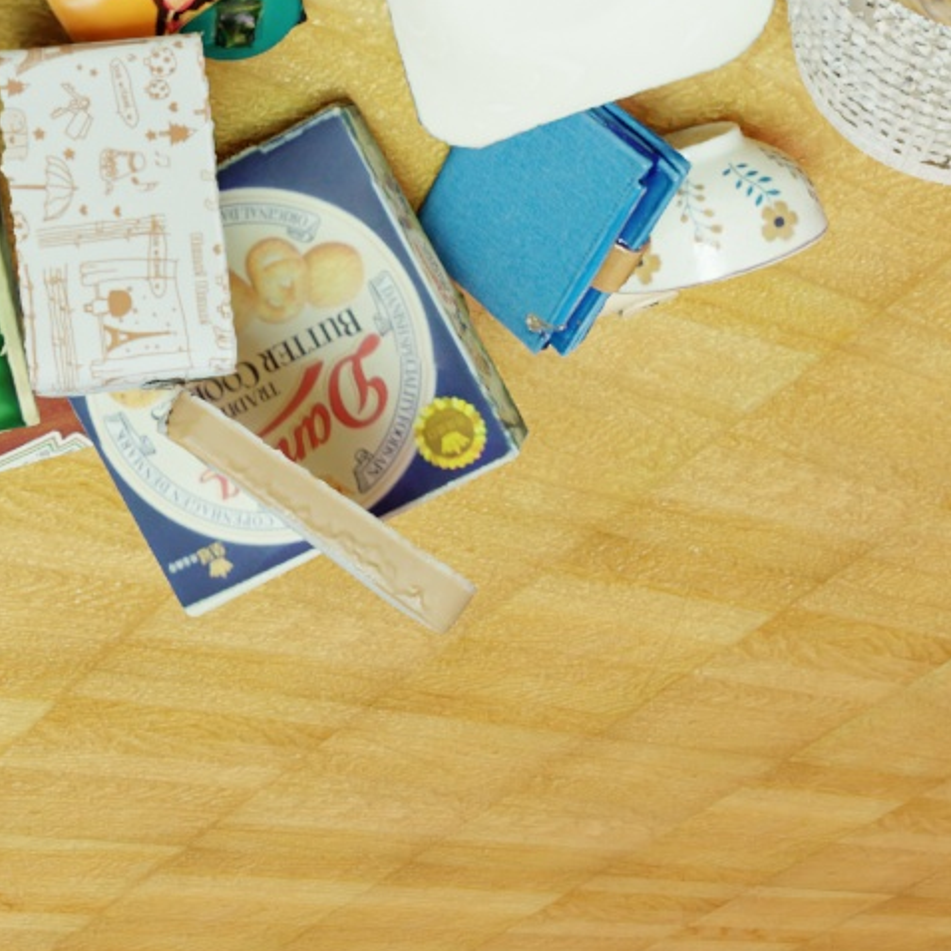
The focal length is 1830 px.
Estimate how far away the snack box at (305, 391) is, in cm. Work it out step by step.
Endpoints: (218, 171), (460, 610)
Actual size ≈ 23.4 cm
Apparent size = √((460 − 218)² + (610 − 171)²) = 501 px
Depth = focal length × actual size ÷ apparent size = 1830 × 23.4 ÷ 501 = 85.5 cm
